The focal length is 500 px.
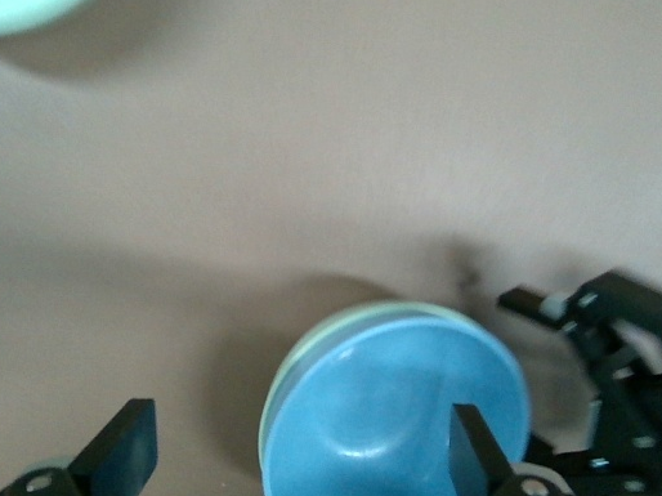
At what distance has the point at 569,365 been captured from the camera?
0.32 meters

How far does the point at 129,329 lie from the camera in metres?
0.26

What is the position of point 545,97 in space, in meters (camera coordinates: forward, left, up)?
(0.283, -0.123, 0.087)

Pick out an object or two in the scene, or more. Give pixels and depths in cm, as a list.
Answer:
- blue bowl (397, 430): 28.3 cm

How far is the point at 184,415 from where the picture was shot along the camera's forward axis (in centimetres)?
27.8

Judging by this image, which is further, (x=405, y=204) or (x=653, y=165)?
(x=653, y=165)

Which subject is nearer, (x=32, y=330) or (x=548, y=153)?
(x=32, y=330)

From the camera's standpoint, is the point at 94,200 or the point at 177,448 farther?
the point at 177,448

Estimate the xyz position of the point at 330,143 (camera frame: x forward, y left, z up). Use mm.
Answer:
(266, 0, 56)

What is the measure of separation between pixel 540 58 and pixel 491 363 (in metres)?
0.17

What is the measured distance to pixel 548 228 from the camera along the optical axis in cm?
29.9

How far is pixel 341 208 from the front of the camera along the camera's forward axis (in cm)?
27.3

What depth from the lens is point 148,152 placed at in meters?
0.25

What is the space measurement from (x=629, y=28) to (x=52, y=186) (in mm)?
328

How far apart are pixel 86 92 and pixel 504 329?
26.5 centimetres

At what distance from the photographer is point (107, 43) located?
235mm

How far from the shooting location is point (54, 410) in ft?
0.87

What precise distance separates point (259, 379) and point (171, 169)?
125 mm
